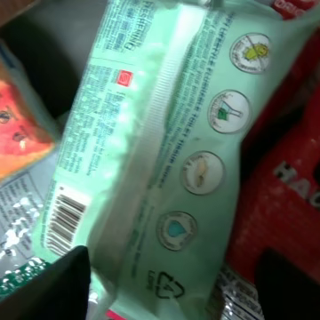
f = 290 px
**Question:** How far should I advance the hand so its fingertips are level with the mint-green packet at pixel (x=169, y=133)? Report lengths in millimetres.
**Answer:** Approximately 12 millimeters.

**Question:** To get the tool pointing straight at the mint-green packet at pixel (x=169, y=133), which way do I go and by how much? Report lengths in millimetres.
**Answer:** Roughly 0 millimeters to the right and 41 millimeters up.

